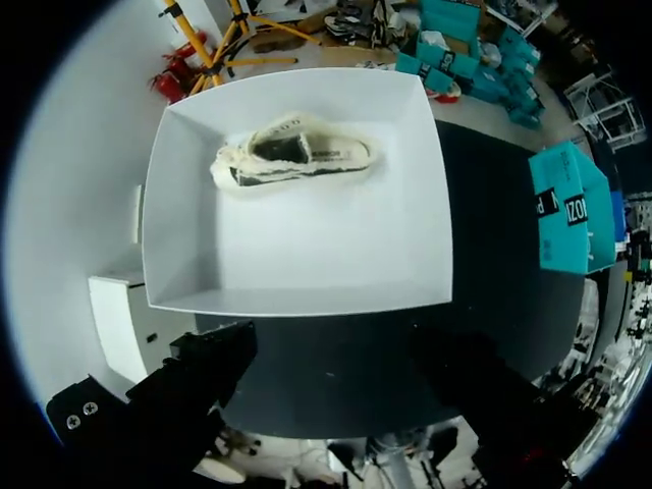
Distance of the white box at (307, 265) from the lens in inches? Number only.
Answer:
13.4
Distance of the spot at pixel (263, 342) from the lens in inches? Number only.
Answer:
13.6
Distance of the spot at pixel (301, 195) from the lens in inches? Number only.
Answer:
13.4
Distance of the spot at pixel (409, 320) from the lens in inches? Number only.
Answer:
13.6
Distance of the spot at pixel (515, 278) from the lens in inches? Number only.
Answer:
13.6
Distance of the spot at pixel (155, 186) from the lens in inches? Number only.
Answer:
8.4
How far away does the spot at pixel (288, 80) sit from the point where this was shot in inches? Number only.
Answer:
8.2
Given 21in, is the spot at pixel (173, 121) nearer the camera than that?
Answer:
Yes.
